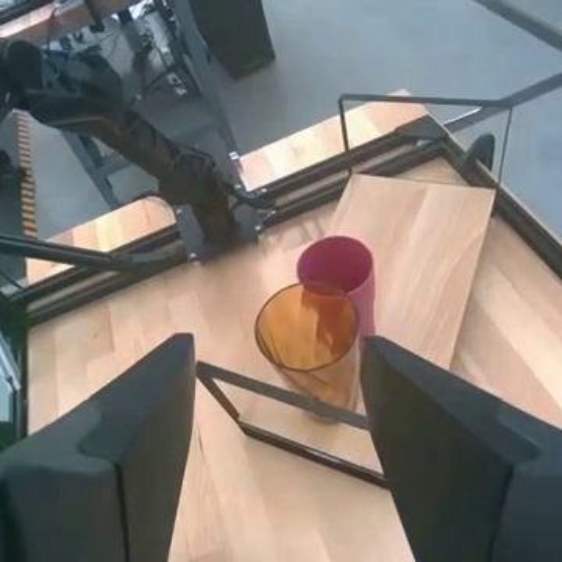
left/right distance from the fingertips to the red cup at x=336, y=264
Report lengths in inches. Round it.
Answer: 4 inches to the right.
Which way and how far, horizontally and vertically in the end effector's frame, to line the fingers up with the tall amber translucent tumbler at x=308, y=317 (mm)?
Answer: 60 millimetres to the right; 152 millimetres down.
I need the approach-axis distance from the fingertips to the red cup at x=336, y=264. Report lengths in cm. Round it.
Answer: ~41 centimetres.
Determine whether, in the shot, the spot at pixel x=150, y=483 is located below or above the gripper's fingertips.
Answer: Below.
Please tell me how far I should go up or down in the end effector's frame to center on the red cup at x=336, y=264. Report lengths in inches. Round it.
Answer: 4 inches down.
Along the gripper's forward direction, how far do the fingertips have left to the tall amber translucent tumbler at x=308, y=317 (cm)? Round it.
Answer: ~36 centimetres.
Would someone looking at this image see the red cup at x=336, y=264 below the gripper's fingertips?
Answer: No.
